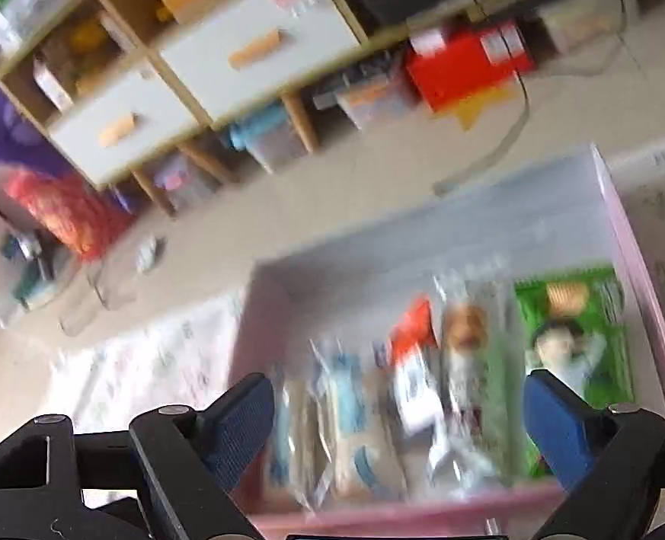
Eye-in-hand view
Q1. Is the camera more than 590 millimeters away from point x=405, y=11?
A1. Yes.

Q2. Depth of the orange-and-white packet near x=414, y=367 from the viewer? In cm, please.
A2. 30.1 centimeters.

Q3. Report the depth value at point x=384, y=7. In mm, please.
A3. 919 millimeters.

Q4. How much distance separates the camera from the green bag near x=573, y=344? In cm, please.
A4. 23.9 centimeters.

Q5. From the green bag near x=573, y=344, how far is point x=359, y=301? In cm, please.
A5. 17.6 centimeters.

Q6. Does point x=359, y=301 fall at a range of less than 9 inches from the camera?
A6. No.

